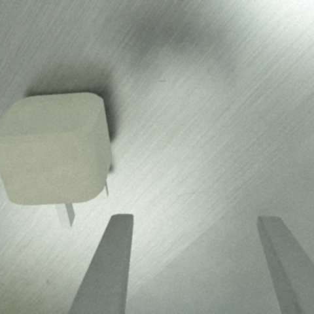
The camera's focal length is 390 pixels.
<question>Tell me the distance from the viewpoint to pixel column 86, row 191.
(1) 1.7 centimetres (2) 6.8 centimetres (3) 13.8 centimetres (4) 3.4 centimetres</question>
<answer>(3)</answer>
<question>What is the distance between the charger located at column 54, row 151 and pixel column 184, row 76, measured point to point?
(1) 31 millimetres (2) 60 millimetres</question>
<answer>(2)</answer>
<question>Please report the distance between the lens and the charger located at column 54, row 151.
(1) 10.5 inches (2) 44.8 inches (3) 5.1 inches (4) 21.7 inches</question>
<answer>(3)</answer>
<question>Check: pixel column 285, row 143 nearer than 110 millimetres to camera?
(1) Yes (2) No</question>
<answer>(2)</answer>
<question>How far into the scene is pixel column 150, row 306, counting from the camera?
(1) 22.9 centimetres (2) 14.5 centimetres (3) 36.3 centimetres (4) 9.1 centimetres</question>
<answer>(1)</answer>
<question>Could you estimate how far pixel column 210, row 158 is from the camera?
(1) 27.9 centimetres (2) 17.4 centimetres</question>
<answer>(2)</answer>
